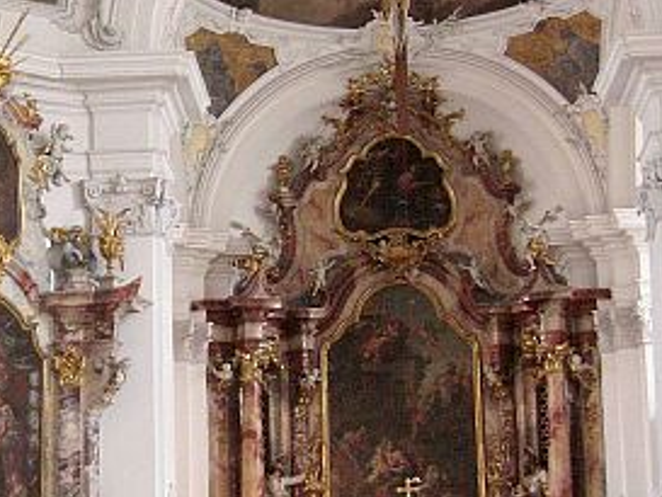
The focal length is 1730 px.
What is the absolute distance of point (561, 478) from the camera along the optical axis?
862 inches

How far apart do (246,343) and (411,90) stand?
13.1ft

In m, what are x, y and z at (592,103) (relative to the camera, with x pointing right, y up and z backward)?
(3.31, 1.84, -22.22)

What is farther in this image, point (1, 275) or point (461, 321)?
point (461, 321)

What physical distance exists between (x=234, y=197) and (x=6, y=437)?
26.8 ft

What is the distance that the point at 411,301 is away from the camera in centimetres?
2334

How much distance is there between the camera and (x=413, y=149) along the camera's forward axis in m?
23.4

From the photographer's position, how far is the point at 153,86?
54.7 ft

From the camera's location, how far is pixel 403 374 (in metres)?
23.1

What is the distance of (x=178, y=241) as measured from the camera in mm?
21826

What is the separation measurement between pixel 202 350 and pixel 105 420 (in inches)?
256

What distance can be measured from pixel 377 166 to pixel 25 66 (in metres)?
8.06

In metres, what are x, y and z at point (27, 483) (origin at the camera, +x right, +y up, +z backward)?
(-2.72, -2.12, -15.34)

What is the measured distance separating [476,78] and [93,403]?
9279 millimetres

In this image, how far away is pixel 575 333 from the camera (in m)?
22.3

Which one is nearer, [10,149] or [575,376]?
[10,149]

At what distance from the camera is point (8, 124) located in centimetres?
1592

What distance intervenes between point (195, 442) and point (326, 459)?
1905mm

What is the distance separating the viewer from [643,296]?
855 inches

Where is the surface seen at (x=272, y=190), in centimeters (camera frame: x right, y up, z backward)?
(-78, 78, -2308)
